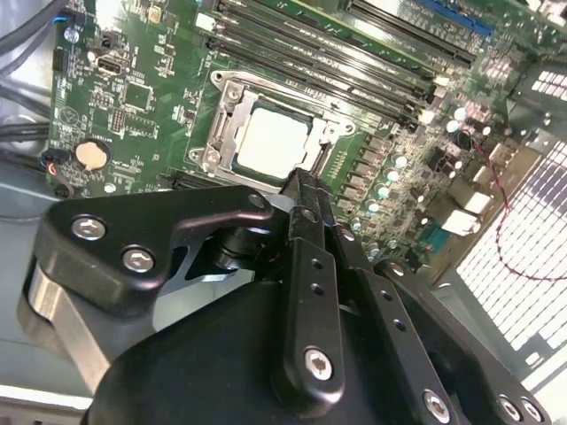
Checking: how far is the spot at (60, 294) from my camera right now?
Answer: 68 mm
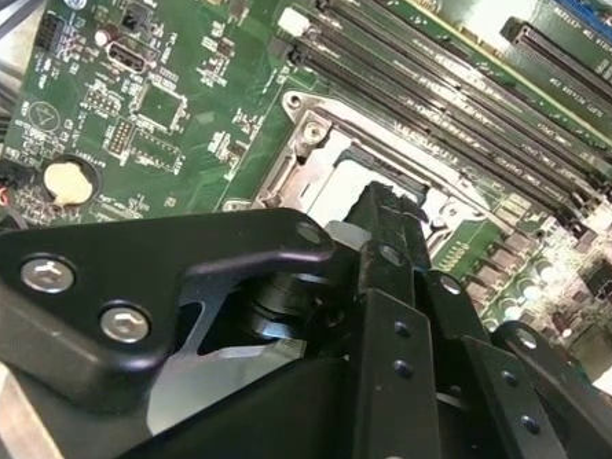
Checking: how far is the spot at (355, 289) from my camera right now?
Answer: 107 mm
